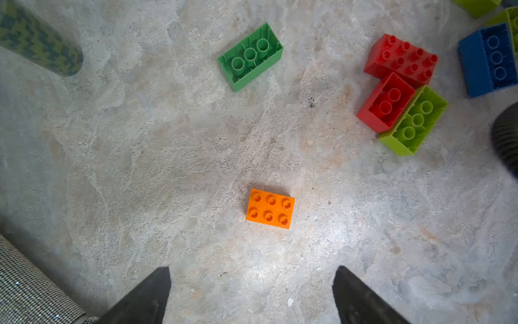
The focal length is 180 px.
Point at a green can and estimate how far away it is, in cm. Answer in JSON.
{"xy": [44, 54], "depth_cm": 17.2}
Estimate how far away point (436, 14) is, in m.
0.214
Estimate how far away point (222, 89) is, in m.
0.207
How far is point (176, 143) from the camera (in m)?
0.205
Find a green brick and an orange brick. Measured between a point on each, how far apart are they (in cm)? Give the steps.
Green brick: at (249, 58), depth: about 19.5 cm
Orange brick: at (270, 207), depth: about 18.9 cm
Difference across the image: about 15.0 cm
Depth difference = 19.5 - 18.9 = 0.6 cm
Distance = sqrt(difference across the image^2 + depth difference^2) = sqrt(15.0^2 + 0.6^2) = 15.0 cm
